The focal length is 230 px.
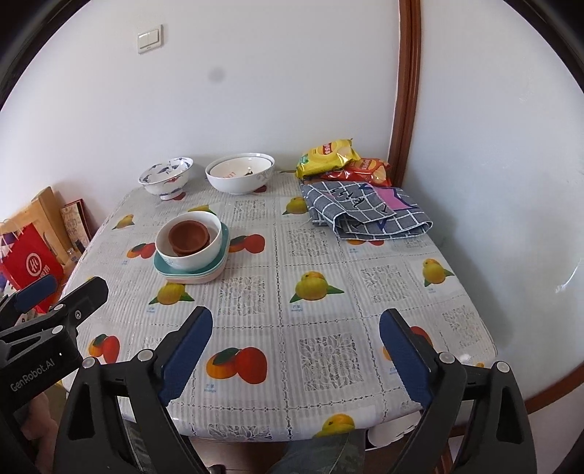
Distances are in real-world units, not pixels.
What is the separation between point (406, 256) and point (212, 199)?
0.494m

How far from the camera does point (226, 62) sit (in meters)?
0.466

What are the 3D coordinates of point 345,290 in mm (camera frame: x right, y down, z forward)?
(79, 68, 360)

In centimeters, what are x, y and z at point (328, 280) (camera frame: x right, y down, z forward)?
(5.4, 5.4, 37.6)

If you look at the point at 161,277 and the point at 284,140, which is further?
the point at 284,140

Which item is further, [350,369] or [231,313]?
[231,313]

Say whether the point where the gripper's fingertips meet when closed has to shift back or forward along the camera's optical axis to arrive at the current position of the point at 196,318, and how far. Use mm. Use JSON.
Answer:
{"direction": "back", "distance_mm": 35}

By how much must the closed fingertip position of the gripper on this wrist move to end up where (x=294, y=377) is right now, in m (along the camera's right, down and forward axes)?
(-0.004, 0.129, 0.126)

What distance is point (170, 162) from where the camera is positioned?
2.026 feet

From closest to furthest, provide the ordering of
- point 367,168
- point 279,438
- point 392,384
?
point 279,438 → point 392,384 → point 367,168

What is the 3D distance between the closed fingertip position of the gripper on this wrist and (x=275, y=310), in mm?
210

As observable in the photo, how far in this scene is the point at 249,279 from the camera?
0.374 metres

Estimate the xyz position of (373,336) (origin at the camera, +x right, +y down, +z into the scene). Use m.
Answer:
(0.111, 0.128, 0.296)

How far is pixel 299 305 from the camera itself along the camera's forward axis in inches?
13.24

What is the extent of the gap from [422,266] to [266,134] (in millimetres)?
583

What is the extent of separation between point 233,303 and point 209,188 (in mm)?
424

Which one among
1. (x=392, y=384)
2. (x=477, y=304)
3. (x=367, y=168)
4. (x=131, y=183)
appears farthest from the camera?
(x=131, y=183)

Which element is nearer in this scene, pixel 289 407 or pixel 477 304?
pixel 289 407

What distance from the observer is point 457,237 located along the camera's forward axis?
50.2 centimetres

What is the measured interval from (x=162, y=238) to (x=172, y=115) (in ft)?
1.568

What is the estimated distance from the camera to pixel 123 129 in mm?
517

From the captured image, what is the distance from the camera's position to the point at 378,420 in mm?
213

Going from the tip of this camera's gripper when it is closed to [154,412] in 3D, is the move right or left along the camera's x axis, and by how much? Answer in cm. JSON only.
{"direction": "left", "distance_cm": 4.3}

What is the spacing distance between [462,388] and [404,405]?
24.4cm

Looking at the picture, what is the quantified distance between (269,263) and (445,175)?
21.15 inches

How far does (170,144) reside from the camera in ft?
1.974

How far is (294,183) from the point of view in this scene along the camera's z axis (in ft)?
2.075
